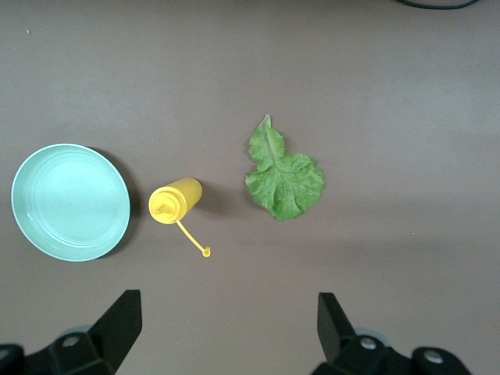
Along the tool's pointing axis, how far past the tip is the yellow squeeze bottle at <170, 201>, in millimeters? ~205 mm
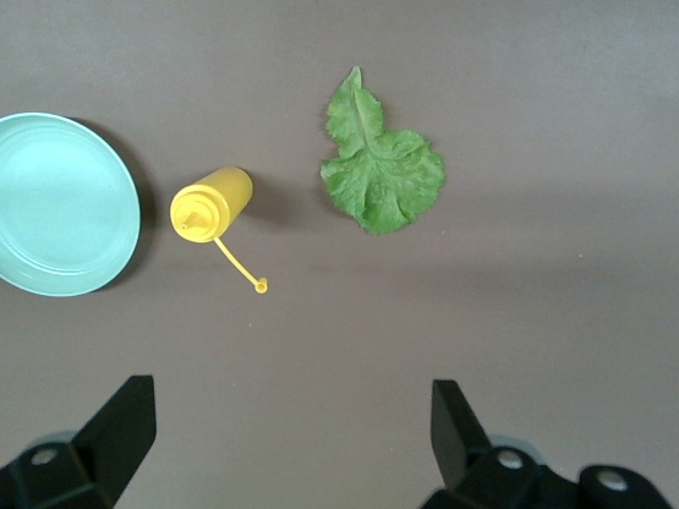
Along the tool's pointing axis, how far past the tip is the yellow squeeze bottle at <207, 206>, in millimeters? ~208 mm
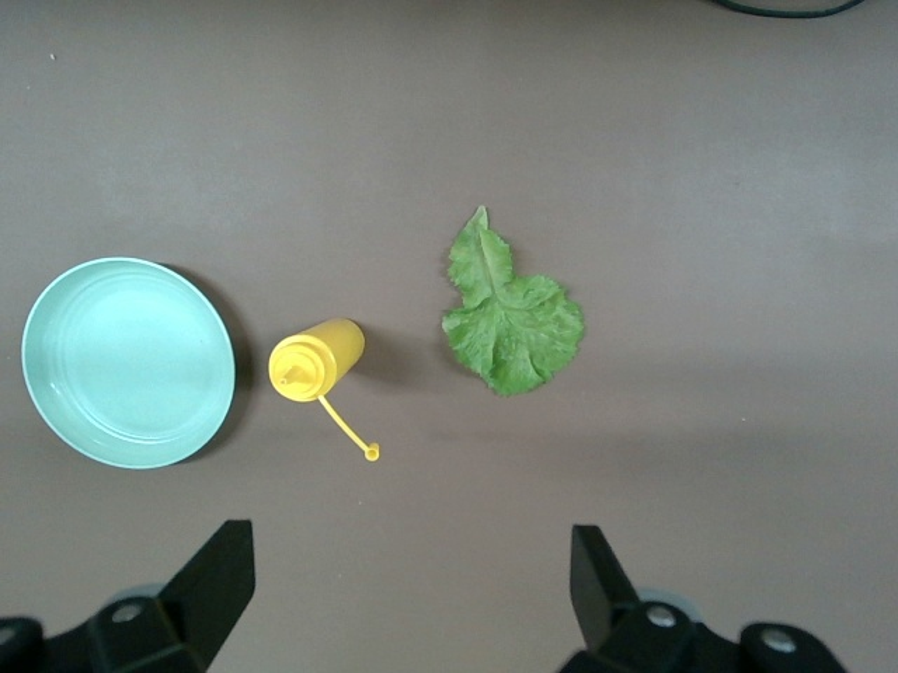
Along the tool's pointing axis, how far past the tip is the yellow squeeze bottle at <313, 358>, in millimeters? ~207 mm
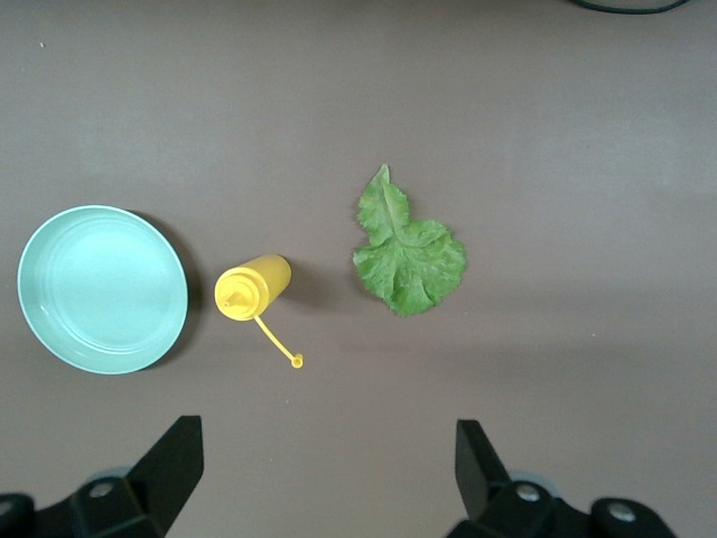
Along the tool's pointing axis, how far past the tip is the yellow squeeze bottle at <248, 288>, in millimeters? ~206 mm
